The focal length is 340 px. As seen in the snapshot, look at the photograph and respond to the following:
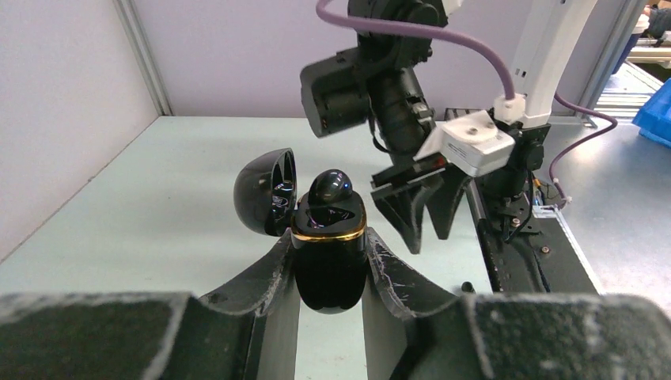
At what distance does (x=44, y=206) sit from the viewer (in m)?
0.58

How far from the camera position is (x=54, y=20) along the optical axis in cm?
59.6

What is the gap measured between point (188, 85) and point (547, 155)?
0.83m

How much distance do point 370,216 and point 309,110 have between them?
260mm

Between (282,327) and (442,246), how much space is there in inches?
17.82

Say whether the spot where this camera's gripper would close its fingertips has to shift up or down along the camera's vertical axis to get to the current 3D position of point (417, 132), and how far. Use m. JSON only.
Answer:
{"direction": "up", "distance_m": 0.076}

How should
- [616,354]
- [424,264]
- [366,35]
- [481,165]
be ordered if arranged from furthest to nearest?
1. [424,264]
2. [366,35]
3. [481,165]
4. [616,354]

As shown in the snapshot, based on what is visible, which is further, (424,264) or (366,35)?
(424,264)

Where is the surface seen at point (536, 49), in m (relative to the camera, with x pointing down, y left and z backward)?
(-0.170, -0.239, -0.408)

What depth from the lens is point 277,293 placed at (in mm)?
79

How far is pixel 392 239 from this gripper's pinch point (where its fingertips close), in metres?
0.38

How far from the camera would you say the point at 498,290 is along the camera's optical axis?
43.9 centimetres

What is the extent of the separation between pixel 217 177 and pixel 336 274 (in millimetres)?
599

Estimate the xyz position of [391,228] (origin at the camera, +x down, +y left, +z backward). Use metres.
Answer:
(0.059, -0.083, -0.530)

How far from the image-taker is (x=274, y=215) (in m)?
0.09

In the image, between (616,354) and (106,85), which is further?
(106,85)

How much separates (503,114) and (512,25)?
556 millimetres

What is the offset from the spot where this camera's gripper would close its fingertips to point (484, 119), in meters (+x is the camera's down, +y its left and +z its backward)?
(-0.077, -0.122, -0.129)

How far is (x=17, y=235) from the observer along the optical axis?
0.54m

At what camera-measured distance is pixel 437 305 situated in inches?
2.73

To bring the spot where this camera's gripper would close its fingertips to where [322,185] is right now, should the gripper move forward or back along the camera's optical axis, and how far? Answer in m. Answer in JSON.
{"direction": "back", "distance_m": 0.047}

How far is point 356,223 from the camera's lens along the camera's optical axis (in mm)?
98

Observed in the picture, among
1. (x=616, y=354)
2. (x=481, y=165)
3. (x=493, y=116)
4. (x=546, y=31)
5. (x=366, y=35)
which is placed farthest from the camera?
(x=546, y=31)

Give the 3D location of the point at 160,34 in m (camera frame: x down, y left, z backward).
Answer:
(-0.361, 0.412, -0.782)

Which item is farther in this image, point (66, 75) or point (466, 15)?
point (466, 15)

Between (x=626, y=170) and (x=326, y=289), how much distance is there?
745mm

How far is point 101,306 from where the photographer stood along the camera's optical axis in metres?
0.03
